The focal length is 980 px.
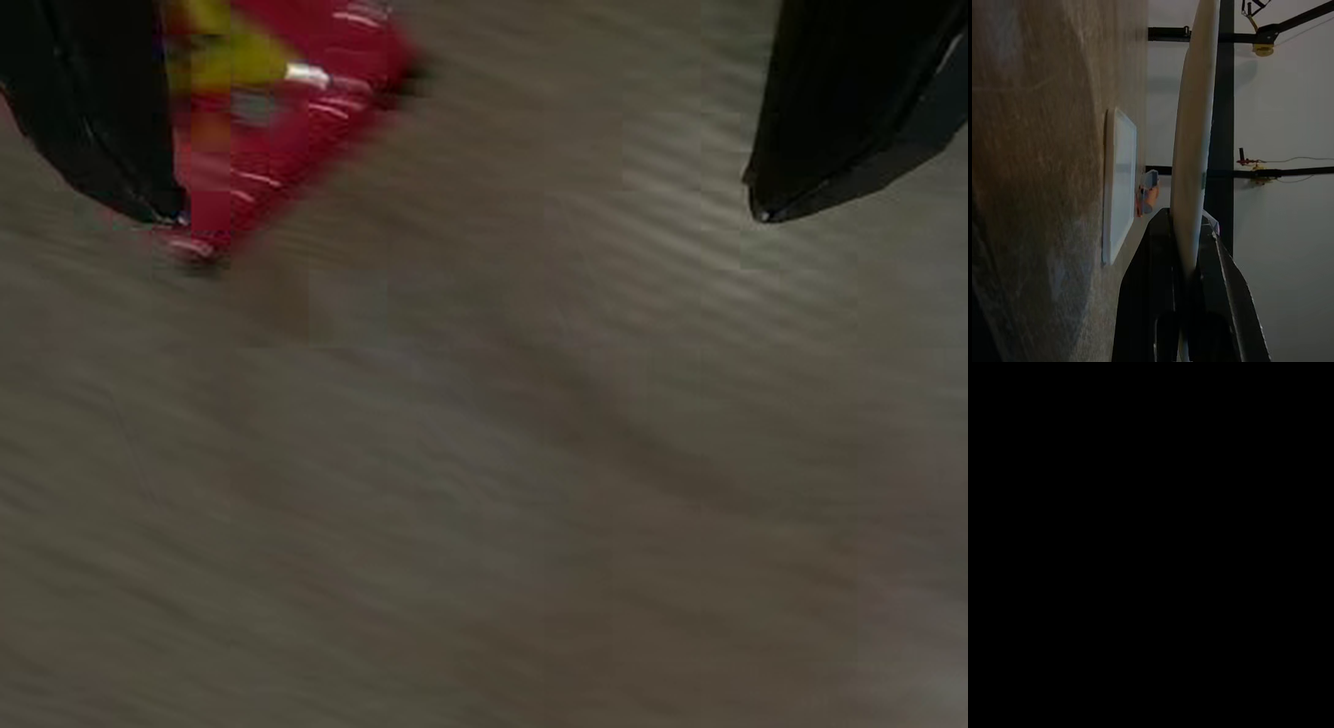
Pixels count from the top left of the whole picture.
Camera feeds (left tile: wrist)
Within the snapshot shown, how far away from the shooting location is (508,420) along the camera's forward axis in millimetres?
139

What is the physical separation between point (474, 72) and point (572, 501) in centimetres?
6.6

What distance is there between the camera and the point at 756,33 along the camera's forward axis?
106mm

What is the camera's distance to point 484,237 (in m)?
0.123

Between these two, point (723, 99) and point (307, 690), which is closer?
point (723, 99)

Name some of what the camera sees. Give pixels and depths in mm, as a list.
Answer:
- red packet (251, 65): 110 mm

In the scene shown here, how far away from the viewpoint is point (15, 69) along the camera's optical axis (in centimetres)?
7.3

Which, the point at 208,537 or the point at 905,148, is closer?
the point at 905,148

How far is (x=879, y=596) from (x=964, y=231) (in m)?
0.059

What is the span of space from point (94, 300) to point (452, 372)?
2.03 inches

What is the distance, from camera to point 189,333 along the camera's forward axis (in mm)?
135

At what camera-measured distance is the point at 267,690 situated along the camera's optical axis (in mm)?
175

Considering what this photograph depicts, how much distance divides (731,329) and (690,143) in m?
0.027

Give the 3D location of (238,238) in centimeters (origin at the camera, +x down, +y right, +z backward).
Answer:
(-1.7, -3.3, -12.5)

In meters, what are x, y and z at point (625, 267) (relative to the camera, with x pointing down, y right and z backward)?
(-0.012, 0.018, -0.124)

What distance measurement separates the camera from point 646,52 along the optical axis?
0.354 ft

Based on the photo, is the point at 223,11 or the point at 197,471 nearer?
the point at 223,11

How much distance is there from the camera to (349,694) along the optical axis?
17.3 cm
